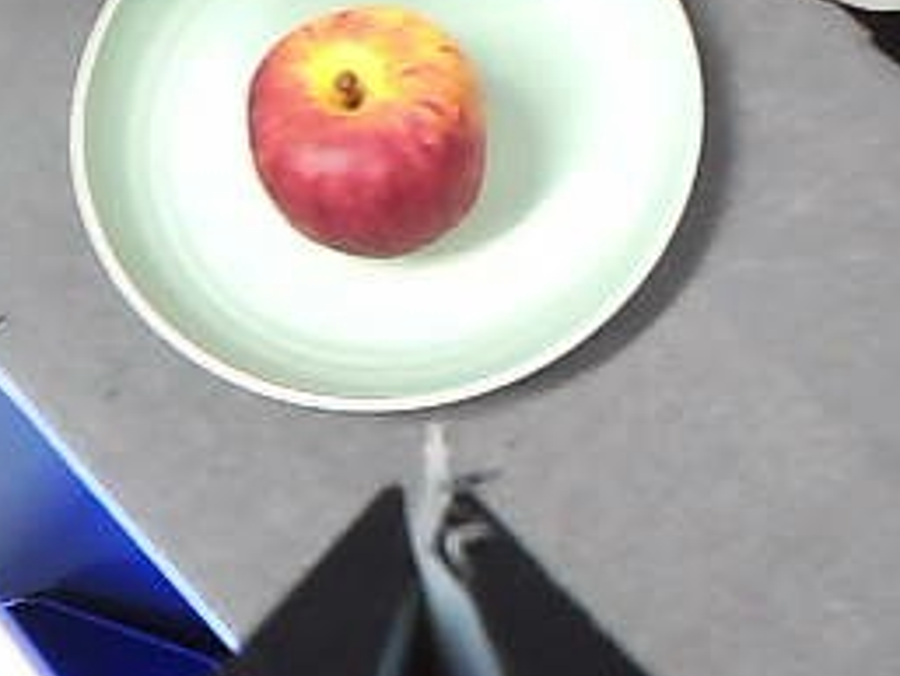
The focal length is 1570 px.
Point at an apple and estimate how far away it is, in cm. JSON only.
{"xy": [365, 127], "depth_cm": 44.8}
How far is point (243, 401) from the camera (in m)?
0.491
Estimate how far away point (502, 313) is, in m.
0.486
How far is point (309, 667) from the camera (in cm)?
9.6
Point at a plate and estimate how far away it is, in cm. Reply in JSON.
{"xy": [583, 138], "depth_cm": 50.9}
